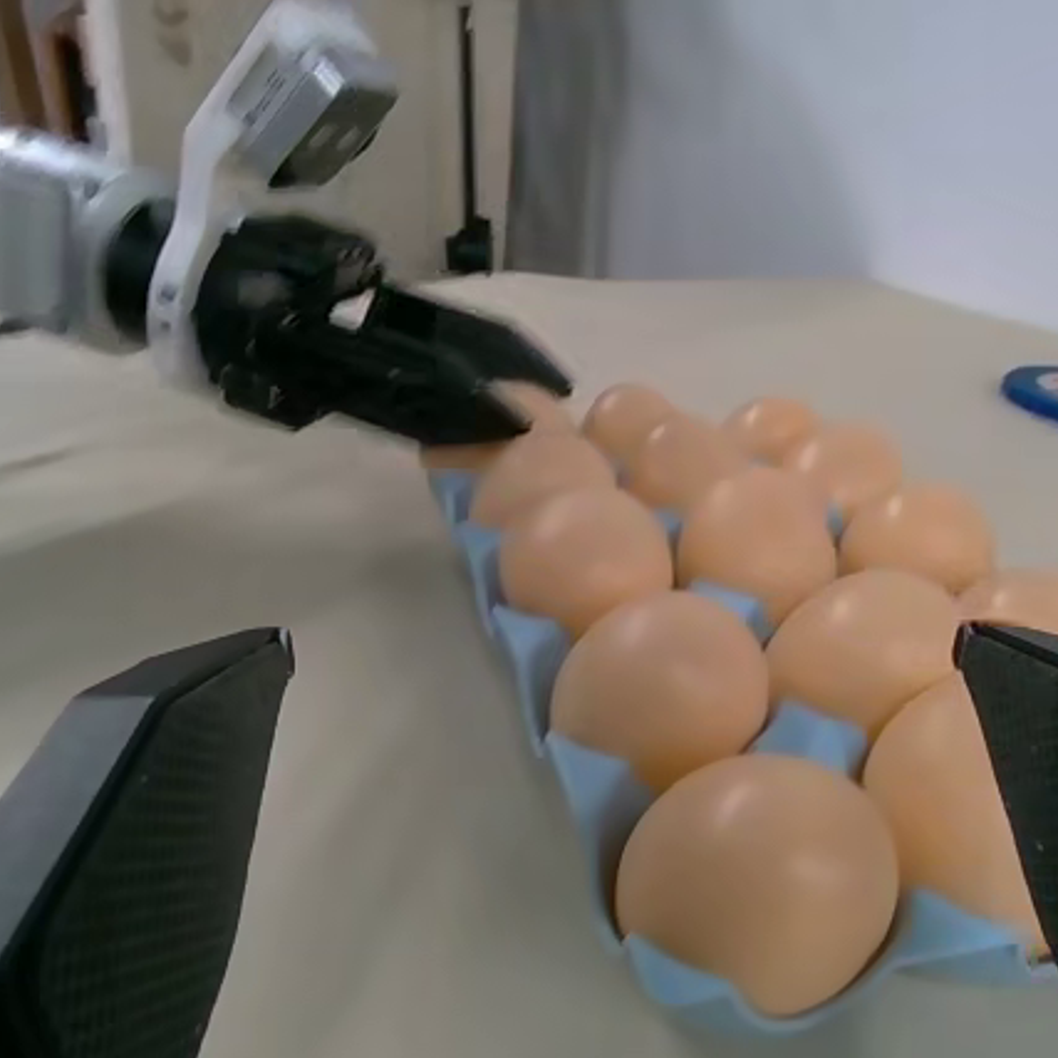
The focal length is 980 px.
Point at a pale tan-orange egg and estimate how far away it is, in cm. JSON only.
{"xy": [585, 551], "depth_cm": 23.4}
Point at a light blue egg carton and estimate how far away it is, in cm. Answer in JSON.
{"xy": [937, 940], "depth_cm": 15.2}
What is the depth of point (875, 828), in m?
0.159
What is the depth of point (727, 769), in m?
0.166
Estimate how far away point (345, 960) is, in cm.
17.9
